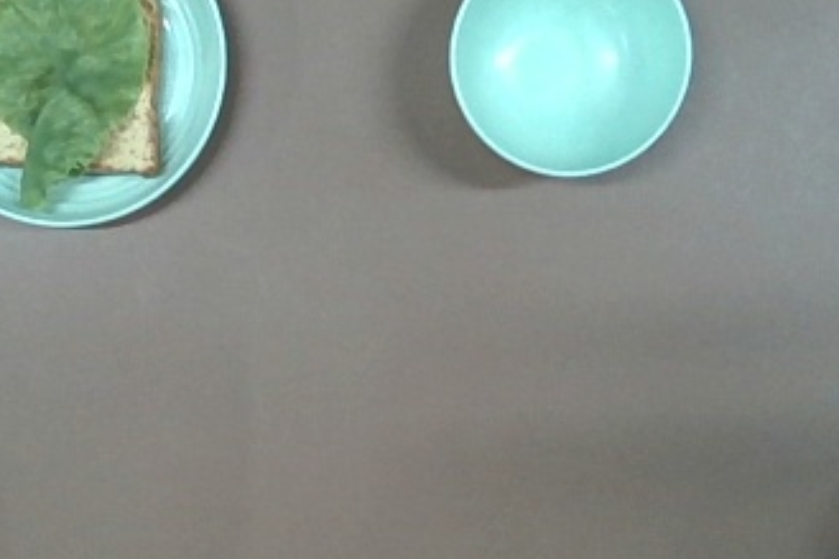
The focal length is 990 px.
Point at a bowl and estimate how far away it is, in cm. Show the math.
Pixel: (572, 49)
Endpoints: (451, 43), (689, 67)
Span in pixels = √((689 - 451)² + (67 - 43)²) = 239 px
Real span ≈ 13.4 cm
Depth = focal length × real span / span in pixels = 990 × 13.4 / 239 = 55.5 cm
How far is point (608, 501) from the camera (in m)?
0.624
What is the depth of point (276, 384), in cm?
62.8
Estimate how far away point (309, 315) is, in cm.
62.4
